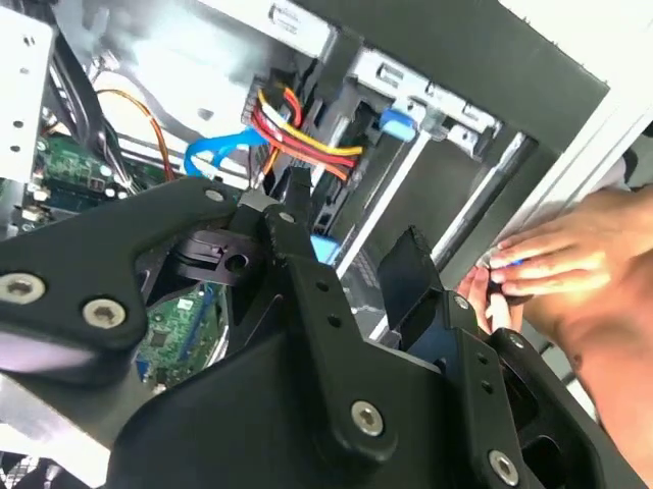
Operator: From this vantage point, how far off is the spot at [385, 73]? Tell me briefly.
Robot: The camera is 16.1 centimetres from the spot at [385, 73].
Operator: From this vantage point, how far off is the spot at [345, 451]? Tell me briefly.
Robot: The camera is 5.7 centimetres from the spot at [345, 451].
Operator: From this vantage point, how far off is the spot at [289, 128]? Tell me briefly.
Robot: The camera is 18.3 centimetres from the spot at [289, 128].
Operator: From this vantage point, how far off is the spot at [338, 288]? Tell me briefly.
Robot: The camera is 8.9 centimetres from the spot at [338, 288].
